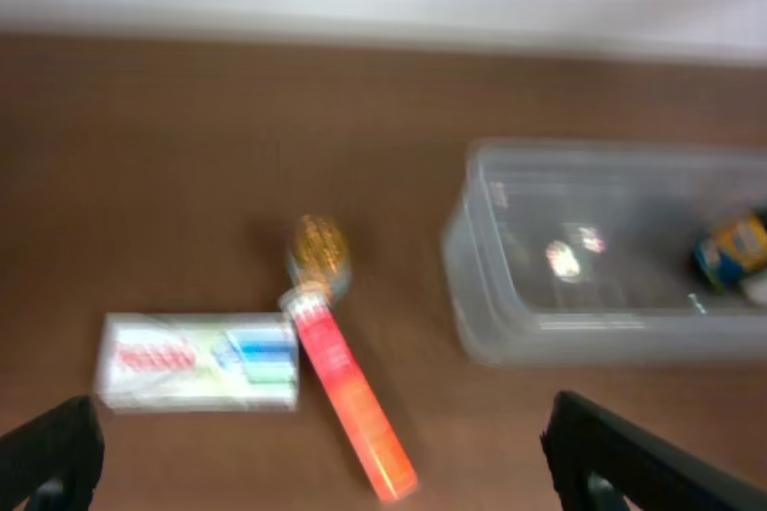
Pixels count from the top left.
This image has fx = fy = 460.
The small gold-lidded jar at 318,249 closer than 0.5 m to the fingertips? Yes.
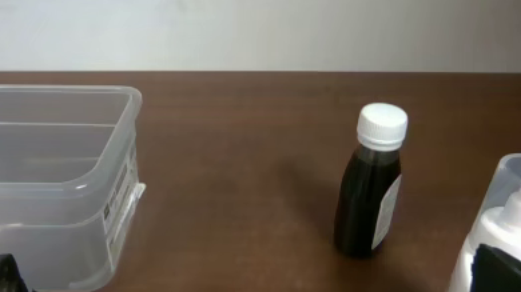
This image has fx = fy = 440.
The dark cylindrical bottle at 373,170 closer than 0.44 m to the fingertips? Yes.
